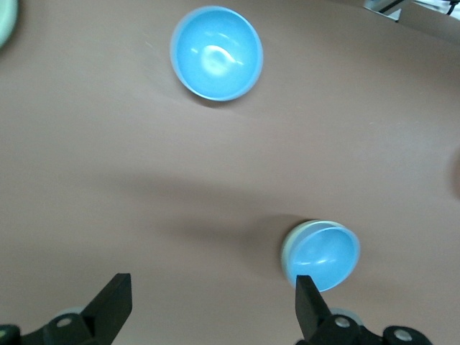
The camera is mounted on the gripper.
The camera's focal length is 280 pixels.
The blue bowl seen at 216,46 sits 402 millimeters from the gripper's fingertips.
